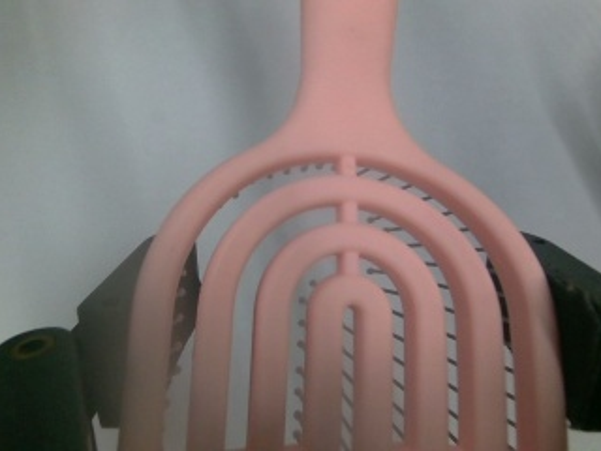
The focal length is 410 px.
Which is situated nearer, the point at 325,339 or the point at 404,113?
the point at 325,339

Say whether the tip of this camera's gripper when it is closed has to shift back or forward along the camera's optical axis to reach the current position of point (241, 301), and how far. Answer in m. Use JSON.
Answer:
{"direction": "forward", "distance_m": 0.069}

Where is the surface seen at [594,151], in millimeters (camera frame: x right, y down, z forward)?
(144, -36, 198)

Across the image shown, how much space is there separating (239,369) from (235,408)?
0.016 metres

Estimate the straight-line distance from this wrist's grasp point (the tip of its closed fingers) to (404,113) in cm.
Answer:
11.6

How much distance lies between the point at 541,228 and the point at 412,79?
9.5 cm

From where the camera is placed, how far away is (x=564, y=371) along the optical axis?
6.4cm

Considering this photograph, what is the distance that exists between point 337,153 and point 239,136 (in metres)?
0.135

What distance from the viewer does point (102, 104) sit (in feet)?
0.665

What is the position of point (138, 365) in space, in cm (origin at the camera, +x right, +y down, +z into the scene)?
(-2.5, 2.1, 6.2)

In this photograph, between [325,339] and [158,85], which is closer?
[325,339]

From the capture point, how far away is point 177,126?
0.200m

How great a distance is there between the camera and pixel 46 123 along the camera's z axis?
201mm

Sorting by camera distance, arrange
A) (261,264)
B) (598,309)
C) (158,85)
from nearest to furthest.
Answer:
(598,309) → (261,264) → (158,85)

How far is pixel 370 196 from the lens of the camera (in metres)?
0.070

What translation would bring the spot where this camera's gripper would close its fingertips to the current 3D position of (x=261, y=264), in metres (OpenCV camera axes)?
(-0.027, 0.011, 0.072)

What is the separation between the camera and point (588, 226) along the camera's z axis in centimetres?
19.0

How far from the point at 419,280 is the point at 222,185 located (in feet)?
0.116

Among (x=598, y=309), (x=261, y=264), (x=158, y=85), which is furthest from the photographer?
(x=158, y=85)

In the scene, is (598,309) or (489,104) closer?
(598,309)

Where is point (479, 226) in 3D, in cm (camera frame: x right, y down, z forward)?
(3.2, 0.0, 7.1)

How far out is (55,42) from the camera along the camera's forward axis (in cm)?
21.0

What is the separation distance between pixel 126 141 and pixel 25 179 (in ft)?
0.168

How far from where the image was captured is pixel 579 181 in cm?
19.5

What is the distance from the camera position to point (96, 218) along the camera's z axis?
19.0 cm

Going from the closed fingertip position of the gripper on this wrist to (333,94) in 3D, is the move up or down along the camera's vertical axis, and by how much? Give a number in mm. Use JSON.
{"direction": "up", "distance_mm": 30}

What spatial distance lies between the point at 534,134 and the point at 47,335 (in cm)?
21.5
